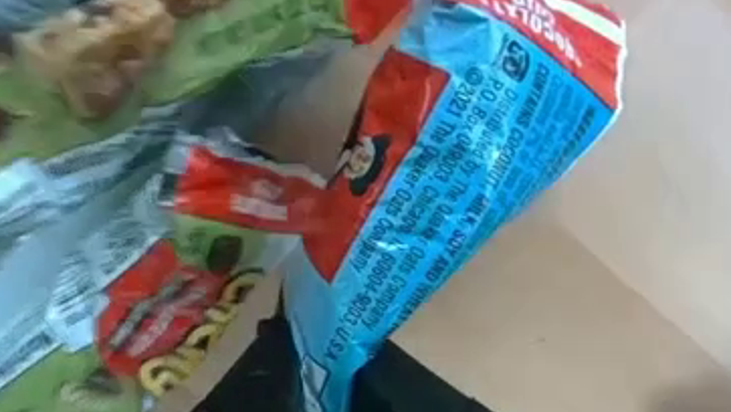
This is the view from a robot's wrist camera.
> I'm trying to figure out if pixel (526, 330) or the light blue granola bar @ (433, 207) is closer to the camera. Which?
Looks like the light blue granola bar @ (433, 207).
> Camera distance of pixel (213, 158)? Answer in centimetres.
The camera is 10.2 cm from pixel (213, 158).
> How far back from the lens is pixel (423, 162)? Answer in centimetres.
8.6 cm from the camera.
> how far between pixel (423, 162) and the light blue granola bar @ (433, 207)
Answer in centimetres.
roughly 0.6 cm
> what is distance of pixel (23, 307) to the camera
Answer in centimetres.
It's 11.4 cm away.
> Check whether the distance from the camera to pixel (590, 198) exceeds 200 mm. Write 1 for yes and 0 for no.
0
